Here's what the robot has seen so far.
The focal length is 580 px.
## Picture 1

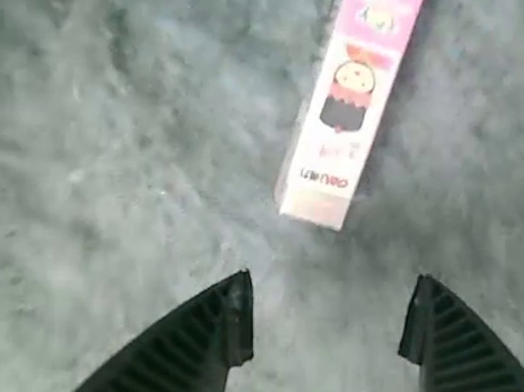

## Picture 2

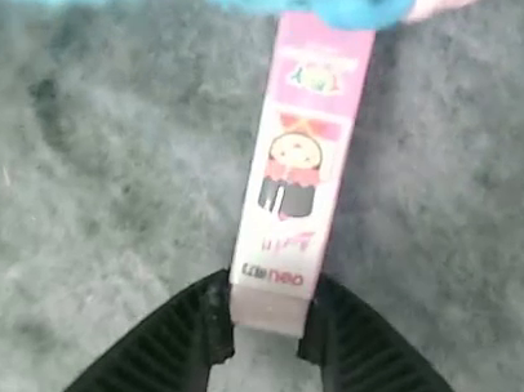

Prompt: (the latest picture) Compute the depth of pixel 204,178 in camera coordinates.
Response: Roughly 120 millimeters.

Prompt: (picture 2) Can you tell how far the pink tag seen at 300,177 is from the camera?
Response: Roughly 105 millimeters.

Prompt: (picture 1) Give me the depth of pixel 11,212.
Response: Roughly 149 millimeters.

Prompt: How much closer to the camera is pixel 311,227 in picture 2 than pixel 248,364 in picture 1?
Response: 50 millimeters.

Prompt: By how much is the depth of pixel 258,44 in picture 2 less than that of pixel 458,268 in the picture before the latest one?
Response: 36 millimeters.

